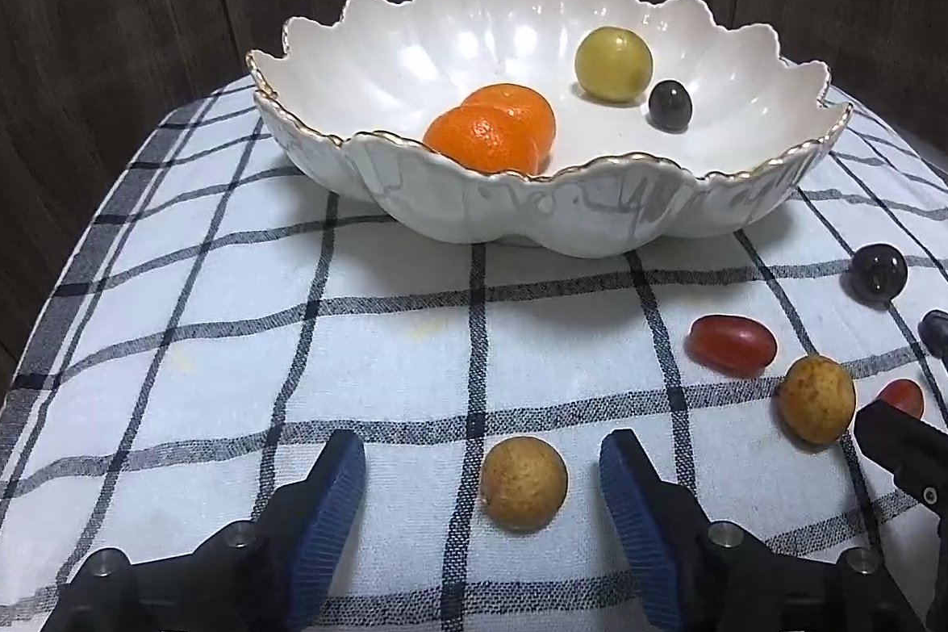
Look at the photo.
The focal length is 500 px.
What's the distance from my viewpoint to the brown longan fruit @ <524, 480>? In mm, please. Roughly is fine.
110 millimetres
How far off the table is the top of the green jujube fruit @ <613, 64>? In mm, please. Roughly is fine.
52 millimetres
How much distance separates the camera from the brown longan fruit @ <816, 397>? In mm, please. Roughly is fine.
117 millimetres
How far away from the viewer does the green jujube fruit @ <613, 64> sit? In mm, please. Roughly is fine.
248 millimetres
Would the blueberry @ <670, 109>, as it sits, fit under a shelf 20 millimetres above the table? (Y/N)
N
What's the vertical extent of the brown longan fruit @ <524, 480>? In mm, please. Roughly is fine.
18 millimetres
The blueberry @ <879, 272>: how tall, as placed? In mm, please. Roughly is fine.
25 millimetres
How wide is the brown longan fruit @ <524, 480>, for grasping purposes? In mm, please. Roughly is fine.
21 millimetres
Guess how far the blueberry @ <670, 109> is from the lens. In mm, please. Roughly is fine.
238 millimetres
